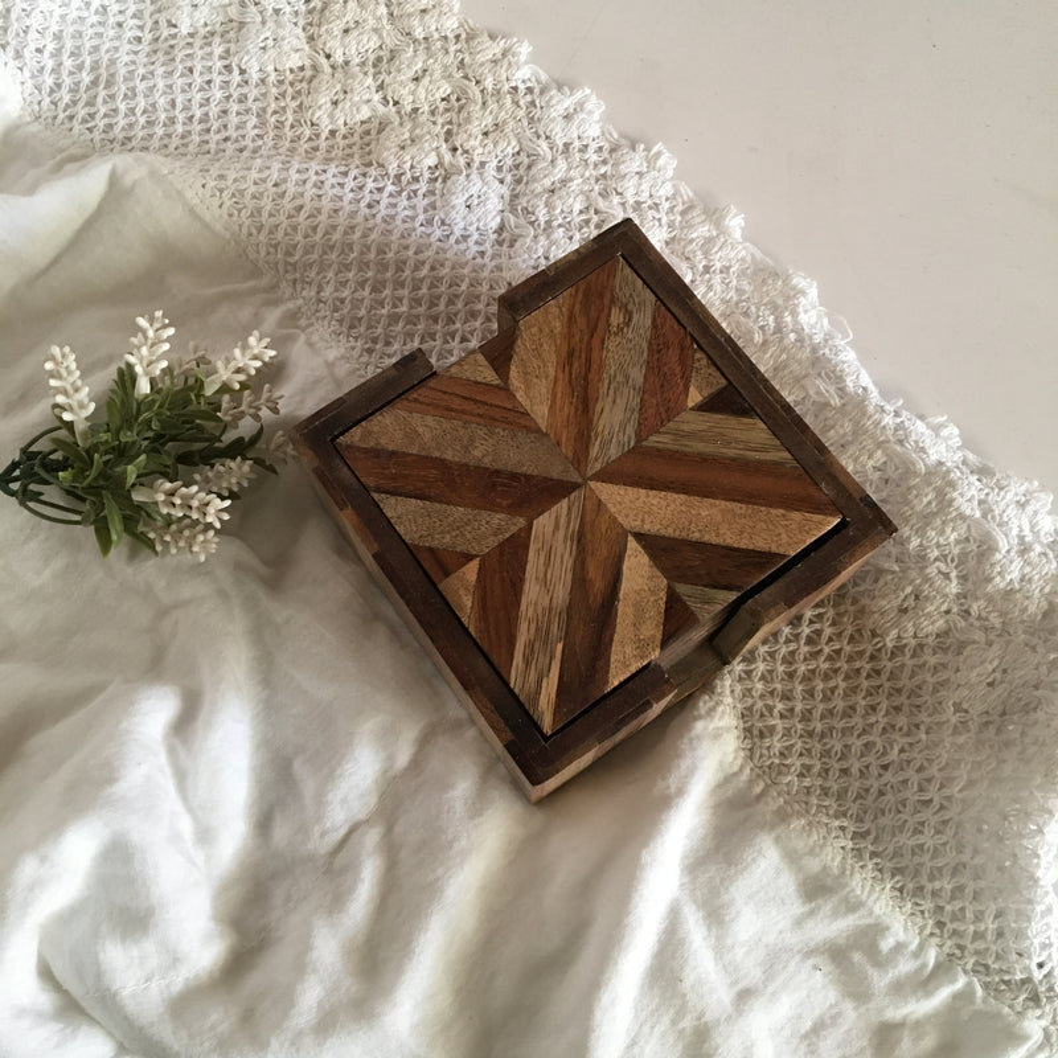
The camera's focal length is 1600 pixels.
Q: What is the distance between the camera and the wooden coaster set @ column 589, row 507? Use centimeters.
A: 44.8 centimetres or so.
